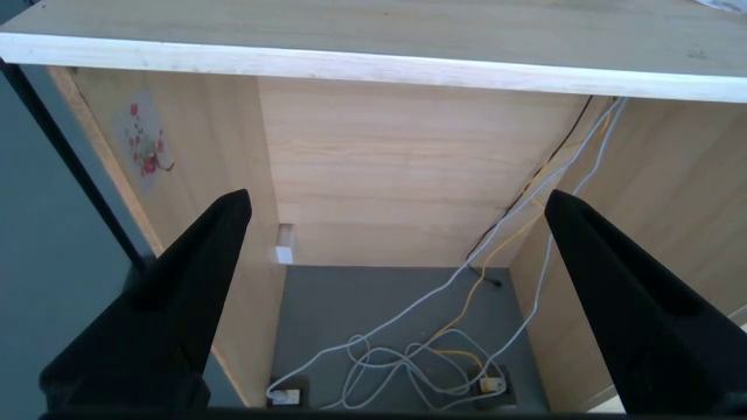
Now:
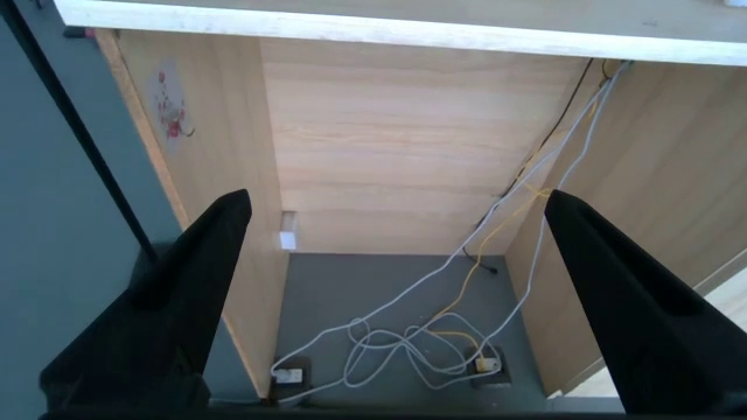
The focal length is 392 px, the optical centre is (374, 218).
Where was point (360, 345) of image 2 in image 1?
[359, 364]
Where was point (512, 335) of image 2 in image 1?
[518, 353]
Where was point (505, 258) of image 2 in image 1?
[510, 271]
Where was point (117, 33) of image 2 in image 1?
[73, 69]
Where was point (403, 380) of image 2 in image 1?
[404, 402]
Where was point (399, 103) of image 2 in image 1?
[401, 115]
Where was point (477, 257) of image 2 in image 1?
[482, 270]
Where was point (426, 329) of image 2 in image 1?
[428, 347]
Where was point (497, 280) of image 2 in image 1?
[502, 294]
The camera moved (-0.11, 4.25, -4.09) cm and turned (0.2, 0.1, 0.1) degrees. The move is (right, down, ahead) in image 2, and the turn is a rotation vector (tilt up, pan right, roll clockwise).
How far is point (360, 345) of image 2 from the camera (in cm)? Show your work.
In image 1: (359, 364)
Lens distortion: small
Corrected for the turn = (359, 364) rotated by (-0.2, -0.1, -0.1) degrees = (359, 366)
Parallax in y = 366 - 345 = 21 px
Pixels from centre = 366 - 218 = 148 px
Depth = (focal length * move down - pixels from centre * move ahead) / parallax = (392 * 4.25 - 148 * (-4.09)) / 21 = (1666 - (-605.32)) / 21 = 2271.32 / 21 = 108.2 cm
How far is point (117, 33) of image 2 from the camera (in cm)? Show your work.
In image 1: (73, 69)
Lens distortion: small
Corrected for the turn = (73, 69) rotated by (-0.2, -0.1, -0.1) degrees = (72, 71)
Parallax in x = 72 - 117 = -45 px
Pixels from centre = 72 - 374 = -302 px
Depth = (focal length * move right - pixels from centre * move ahead) / parallax = (392 * (-0.11) - (-302) * (-4.09)) / (-45) = (-43.12 - 1235.18) / (-45) = -1278.3 / (-45) = 28.4 cm
